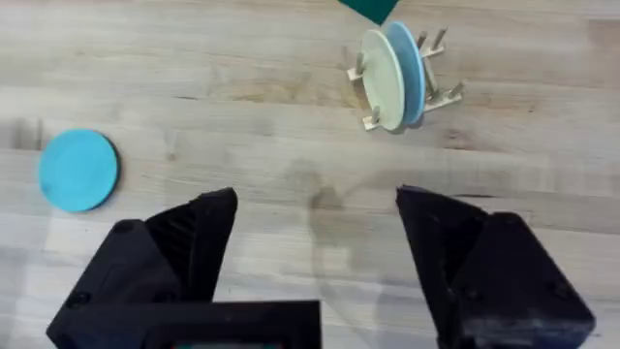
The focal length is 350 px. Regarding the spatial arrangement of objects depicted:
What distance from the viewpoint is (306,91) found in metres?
0.480

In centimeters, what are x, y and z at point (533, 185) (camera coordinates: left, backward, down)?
(-27.7, -44.7, 2.0)

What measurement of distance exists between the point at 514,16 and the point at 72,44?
0.619 meters

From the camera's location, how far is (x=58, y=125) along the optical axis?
50.7 centimetres

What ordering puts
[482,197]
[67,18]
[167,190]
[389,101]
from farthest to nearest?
1. [67,18]
2. [167,190]
3. [482,197]
4. [389,101]

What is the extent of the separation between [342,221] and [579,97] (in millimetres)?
342

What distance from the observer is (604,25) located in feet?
1.493

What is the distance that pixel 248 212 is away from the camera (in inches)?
18.67

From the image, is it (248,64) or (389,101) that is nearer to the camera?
(389,101)

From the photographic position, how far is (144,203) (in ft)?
1.599

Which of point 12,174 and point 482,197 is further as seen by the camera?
point 12,174

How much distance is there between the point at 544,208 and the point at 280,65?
389mm

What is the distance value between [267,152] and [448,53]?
0.273 metres

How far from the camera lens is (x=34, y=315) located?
488mm

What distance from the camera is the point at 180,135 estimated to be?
0.491 metres

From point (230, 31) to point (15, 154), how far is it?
14.03 inches

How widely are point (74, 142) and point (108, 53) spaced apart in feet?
0.447

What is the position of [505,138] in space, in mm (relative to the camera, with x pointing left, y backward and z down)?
(-245, -454, -40)

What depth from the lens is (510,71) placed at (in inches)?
18.12

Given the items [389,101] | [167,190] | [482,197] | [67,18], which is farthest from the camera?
[67,18]

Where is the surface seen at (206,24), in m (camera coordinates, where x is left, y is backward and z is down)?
(0.152, -0.500, -0.205)

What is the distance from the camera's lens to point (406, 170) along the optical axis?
462 millimetres
